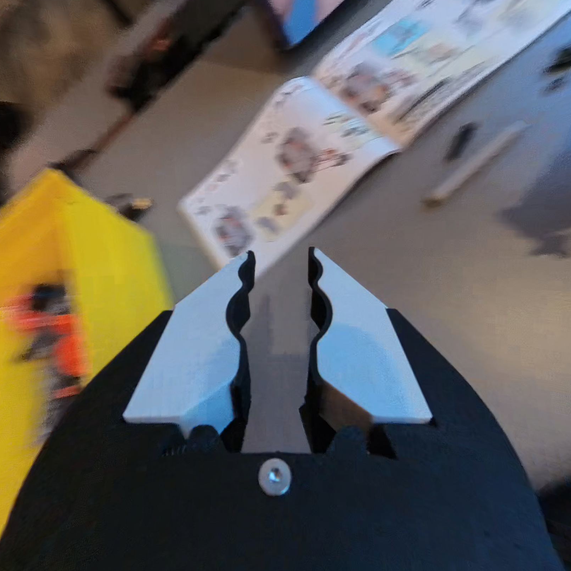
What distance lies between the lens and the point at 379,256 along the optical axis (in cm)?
21.3

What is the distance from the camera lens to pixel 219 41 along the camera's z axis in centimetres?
33.7

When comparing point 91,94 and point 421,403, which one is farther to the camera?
point 91,94

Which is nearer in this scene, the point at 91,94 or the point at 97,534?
the point at 97,534

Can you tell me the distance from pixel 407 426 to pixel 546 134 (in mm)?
233

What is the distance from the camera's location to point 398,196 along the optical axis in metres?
0.217

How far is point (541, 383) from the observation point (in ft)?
0.535

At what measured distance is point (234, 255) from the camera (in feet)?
0.864

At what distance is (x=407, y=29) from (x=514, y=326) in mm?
255

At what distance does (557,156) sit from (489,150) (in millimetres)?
39

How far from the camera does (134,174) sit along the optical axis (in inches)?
13.69

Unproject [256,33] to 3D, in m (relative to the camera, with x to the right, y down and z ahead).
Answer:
(-0.033, -0.287, 0.316)

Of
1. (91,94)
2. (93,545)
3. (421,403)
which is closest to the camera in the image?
(93,545)

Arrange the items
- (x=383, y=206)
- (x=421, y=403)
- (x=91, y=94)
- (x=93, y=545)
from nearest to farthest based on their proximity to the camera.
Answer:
(x=93, y=545) → (x=421, y=403) → (x=383, y=206) → (x=91, y=94)

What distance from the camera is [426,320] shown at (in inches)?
7.59

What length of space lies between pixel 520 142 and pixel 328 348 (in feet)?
0.714

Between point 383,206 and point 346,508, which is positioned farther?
point 383,206

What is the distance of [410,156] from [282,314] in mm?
161

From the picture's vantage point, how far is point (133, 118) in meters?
0.373

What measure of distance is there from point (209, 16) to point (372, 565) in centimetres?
51.1

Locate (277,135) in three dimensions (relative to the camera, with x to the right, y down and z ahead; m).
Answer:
(-0.007, -0.138, 0.258)

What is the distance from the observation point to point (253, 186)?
0.268 meters

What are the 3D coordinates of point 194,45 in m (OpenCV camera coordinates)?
(-0.116, -0.308, 0.356)
